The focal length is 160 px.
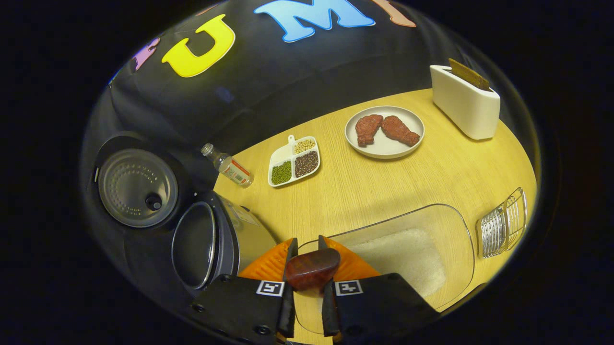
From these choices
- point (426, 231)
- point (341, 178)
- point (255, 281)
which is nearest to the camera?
point (255, 281)

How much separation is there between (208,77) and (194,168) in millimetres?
624

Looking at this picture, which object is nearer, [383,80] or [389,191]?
[389,191]

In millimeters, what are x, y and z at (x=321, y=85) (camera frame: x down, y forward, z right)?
(-362, 460, 47)

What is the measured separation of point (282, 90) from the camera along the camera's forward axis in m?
0.470

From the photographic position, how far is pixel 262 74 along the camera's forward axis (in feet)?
1.339

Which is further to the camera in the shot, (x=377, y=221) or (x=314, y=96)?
(x=314, y=96)

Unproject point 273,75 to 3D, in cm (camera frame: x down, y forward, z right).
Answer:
(-39.2, 41.8, -11.9)

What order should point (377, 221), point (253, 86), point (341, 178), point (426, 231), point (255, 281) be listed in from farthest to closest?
point (253, 86) > point (341, 178) > point (377, 221) > point (426, 231) > point (255, 281)

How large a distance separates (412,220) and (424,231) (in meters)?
0.032

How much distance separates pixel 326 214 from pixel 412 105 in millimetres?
452

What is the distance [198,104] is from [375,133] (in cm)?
66.2

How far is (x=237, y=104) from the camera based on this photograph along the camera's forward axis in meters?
0.491

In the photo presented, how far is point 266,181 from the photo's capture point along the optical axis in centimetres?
44.7

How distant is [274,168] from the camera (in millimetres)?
448

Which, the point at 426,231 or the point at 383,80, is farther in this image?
the point at 383,80

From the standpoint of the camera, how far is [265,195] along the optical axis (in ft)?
1.356

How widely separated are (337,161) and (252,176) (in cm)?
27.9

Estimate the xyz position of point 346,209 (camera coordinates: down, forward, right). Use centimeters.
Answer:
(7.2, 28.2, 7.2)

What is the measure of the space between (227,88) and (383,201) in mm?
631

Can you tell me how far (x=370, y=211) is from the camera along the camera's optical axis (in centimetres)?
25.5

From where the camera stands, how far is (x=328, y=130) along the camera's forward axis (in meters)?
0.463

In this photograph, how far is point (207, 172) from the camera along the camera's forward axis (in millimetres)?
788
